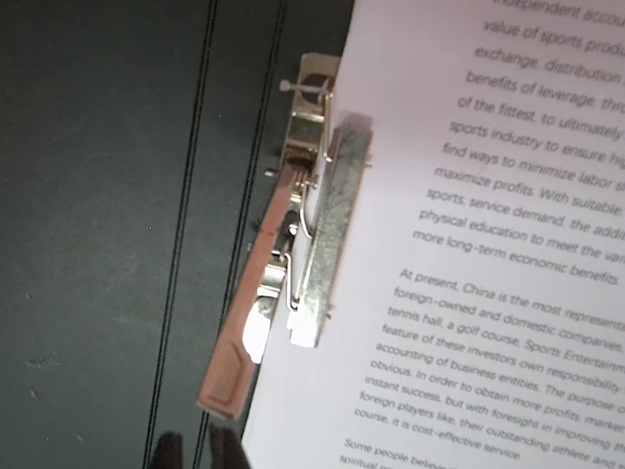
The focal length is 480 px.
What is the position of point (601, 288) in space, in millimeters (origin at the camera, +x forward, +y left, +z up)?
(171, -82, -13)

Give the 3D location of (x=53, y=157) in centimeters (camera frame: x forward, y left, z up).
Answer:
(14.3, 8.5, 2.3)

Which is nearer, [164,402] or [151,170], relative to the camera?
[151,170]

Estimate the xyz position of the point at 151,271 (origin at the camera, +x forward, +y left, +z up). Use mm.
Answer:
(161, 56, -12)

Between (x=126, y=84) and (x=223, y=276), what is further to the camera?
(x=223, y=276)

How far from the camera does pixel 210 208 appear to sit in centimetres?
15.3

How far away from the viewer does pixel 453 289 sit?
16.9cm

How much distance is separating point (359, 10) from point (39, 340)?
15.6cm

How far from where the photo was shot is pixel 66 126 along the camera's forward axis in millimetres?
140

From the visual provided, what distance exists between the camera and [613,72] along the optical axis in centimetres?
14.6

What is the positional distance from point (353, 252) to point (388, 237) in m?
0.012

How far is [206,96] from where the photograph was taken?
0.140 metres

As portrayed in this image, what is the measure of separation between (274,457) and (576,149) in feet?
0.458

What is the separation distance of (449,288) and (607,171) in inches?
2.04

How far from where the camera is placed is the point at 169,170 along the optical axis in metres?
0.148

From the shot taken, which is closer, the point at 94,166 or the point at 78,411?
the point at 94,166

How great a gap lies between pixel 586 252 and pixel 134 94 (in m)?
0.142

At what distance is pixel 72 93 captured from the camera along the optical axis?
0.136m

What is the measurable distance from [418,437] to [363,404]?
22 mm

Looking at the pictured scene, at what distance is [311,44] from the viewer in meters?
0.136

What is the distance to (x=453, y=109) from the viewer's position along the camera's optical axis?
5.77 inches
